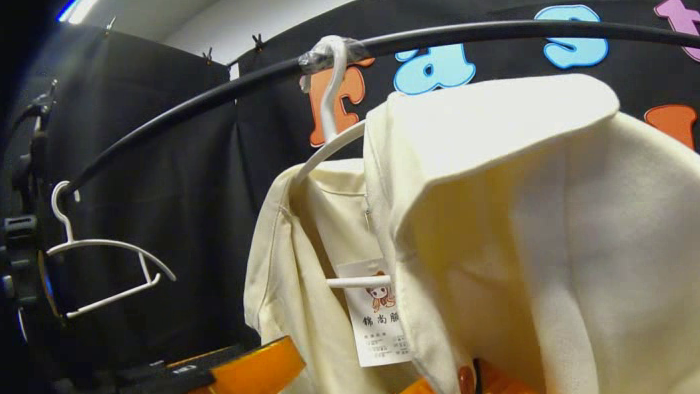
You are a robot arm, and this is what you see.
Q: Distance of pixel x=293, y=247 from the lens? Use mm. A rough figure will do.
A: 260 mm
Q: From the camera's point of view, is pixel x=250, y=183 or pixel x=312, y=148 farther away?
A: Pixel x=250, y=183
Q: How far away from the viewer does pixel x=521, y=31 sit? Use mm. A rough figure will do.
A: 193 mm
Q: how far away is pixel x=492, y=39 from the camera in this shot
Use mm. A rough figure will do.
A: 203 mm
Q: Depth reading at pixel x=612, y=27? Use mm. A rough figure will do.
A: 169 mm
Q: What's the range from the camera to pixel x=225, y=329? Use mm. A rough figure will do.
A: 1129 mm
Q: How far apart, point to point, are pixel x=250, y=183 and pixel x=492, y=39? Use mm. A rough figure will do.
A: 1132 mm
